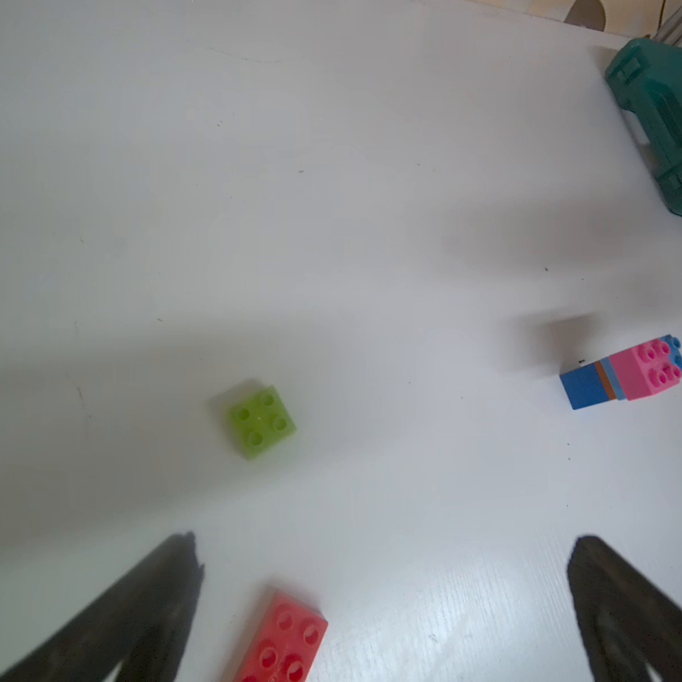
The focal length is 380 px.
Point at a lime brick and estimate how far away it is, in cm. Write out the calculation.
Location: (261, 421)
Endpoints: (245, 397), (271, 446)
Size in pixels = sqrt((271 - 245)^2 + (446 - 397)^2) = 55 px
Physical size ≈ 3.2 cm
Distance from the camera = focal length * physical size / size in pixels = 380 * 3.2 / 55 = 22.1 cm
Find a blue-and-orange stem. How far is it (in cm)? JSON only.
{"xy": [589, 384], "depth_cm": 31.5}
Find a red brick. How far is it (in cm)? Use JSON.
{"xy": [281, 640], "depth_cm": 20.2}
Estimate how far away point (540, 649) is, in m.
0.26
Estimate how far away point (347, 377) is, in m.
0.28
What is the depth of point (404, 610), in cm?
23.9
